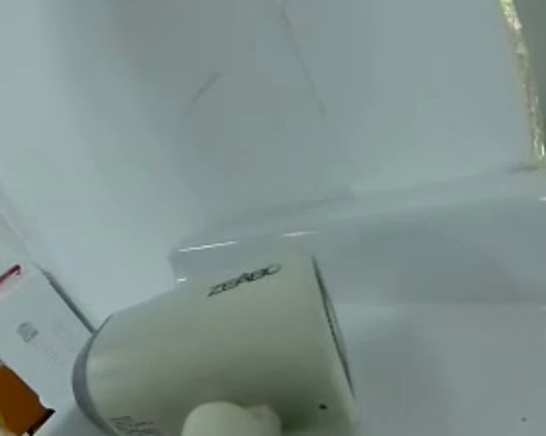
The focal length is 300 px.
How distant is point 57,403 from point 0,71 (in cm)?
97.7

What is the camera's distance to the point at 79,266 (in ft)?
1.736

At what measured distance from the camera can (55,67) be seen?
257 millimetres

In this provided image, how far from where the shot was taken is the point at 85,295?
62.9cm

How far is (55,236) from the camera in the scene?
522 millimetres

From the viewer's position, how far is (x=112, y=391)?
84mm

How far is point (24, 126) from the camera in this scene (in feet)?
1.162

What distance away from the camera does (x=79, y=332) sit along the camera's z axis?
792mm

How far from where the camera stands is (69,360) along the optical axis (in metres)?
0.749

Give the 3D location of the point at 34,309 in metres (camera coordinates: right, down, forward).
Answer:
(-0.734, 0.244, 0.705)

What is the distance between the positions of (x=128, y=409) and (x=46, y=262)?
87.0 cm

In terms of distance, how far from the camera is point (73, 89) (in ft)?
0.864

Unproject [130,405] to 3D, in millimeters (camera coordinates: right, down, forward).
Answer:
(-50, 65, 83)

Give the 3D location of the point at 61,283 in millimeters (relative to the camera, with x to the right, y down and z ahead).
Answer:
(-620, 165, 726)
